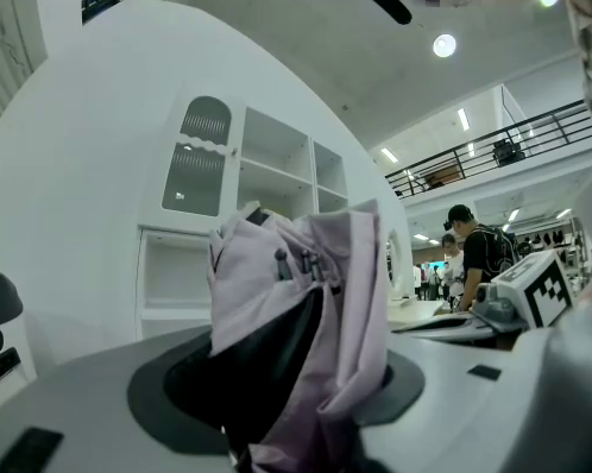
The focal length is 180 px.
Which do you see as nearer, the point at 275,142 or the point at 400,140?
the point at 275,142

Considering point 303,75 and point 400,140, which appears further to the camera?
point 400,140

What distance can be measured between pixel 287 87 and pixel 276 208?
120.1 cm

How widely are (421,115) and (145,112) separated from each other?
17.407ft

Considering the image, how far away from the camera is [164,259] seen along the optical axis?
594 mm

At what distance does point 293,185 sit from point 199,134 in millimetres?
484

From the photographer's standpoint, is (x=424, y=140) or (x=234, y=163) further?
(x=424, y=140)

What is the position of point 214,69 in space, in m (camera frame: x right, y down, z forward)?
(-0.505, -1.109, 0.841)

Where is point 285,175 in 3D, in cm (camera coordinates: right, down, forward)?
(-4.2, -27.2, 76.9)

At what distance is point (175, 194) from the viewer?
45.8 cm

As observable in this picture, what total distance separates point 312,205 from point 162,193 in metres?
0.625

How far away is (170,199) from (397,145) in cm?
589.2

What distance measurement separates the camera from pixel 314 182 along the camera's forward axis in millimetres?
868

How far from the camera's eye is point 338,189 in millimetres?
1085

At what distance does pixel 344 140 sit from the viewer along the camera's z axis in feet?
5.491

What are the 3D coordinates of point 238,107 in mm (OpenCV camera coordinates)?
(-240, -567, 655)

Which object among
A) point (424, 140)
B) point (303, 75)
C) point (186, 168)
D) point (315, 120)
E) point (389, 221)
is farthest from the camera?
point (424, 140)

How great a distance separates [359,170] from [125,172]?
1829mm

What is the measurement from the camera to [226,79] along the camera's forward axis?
0.889m

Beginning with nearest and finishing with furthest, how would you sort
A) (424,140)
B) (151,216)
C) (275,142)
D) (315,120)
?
(151,216)
(275,142)
(315,120)
(424,140)

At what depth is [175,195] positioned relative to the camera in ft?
1.501

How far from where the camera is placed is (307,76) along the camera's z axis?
3342mm

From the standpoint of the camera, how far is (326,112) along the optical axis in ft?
5.283
